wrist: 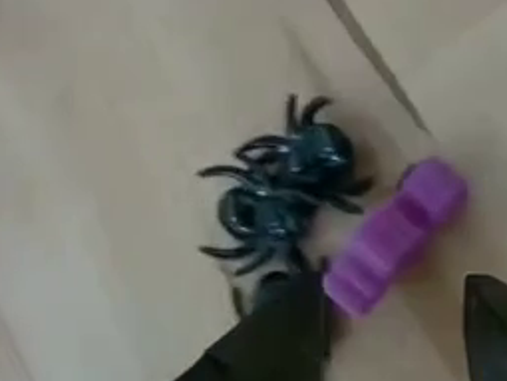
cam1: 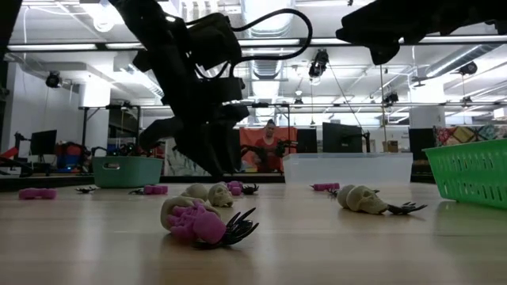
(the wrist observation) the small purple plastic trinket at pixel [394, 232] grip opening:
1.3 cm
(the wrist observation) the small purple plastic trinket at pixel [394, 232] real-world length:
3.6 cm
